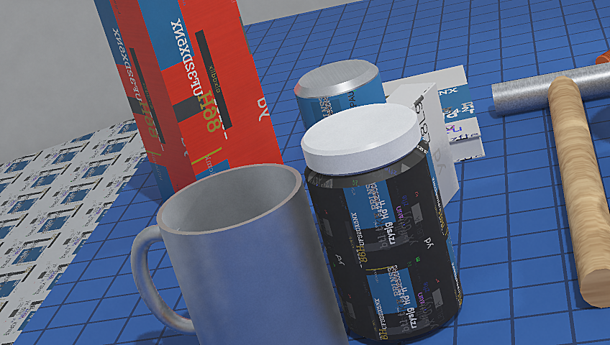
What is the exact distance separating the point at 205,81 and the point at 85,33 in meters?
2.95

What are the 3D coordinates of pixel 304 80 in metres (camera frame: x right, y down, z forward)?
(0.000, -0.056, 0.637)

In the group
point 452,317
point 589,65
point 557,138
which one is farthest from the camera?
point 589,65

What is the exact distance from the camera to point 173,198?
58.7cm

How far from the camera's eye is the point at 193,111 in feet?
2.57

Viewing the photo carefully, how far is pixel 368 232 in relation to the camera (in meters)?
0.56

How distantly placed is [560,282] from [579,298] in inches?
0.89

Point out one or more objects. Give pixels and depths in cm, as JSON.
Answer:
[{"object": "mug", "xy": [244, 261], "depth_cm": 53.7}]

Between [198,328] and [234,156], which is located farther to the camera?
[234,156]

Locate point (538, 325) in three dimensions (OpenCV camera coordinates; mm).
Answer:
(128, 84, 574)

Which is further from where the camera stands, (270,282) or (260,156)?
(260,156)

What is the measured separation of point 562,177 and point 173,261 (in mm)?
280

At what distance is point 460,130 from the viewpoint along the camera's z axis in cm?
80.6

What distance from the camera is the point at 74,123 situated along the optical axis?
3.71 meters

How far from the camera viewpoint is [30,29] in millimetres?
3564

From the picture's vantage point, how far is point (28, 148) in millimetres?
3684

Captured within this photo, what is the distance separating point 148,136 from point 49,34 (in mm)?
2895

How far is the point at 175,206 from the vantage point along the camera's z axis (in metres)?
0.59
